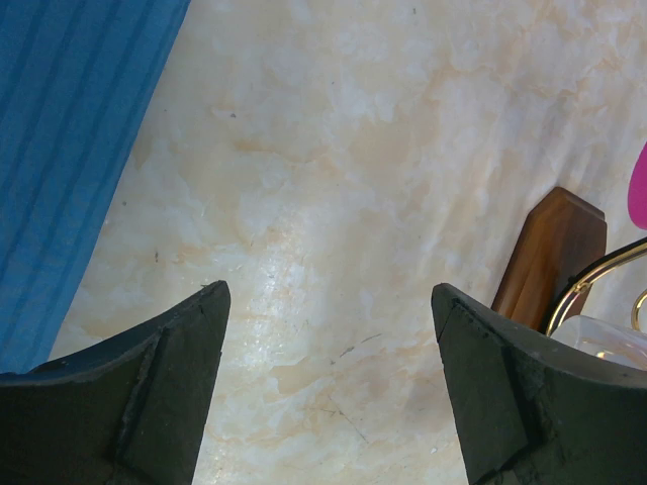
**Is it a move to the right to line the TCP up with the blue cloth @ (82,61)? Yes or no?**
no

**Give me the depth of the blue cloth @ (82,61). In centimetres, please. Number only.**
17.1

